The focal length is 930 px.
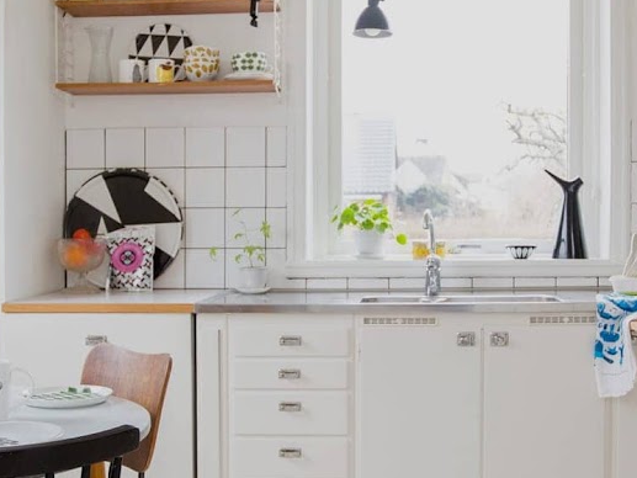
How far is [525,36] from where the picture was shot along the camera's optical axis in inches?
142

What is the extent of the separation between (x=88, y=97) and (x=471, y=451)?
1933mm

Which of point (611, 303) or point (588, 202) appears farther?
point (588, 202)

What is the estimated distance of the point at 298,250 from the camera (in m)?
3.48

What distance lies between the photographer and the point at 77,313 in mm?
3034

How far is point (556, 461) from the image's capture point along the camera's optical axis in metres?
2.89

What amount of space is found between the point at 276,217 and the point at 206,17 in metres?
0.80

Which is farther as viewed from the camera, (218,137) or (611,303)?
(218,137)

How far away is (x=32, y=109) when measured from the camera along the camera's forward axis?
10.9 ft

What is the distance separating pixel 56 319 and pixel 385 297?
1.08 meters

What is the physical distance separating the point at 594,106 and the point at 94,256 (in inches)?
76.4

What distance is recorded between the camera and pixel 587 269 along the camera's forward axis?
336 centimetres

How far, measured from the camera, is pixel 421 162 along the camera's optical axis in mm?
3632

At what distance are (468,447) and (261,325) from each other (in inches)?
29.8

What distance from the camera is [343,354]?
293 cm

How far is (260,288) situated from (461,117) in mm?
1048

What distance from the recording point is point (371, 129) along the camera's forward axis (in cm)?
364

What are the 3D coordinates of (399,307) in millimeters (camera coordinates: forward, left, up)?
(2894, -255, -214)

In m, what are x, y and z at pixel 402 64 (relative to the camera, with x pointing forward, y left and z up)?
(3.65, -0.33, 0.69)

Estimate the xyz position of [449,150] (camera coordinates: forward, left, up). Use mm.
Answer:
(3624, -513, 346)
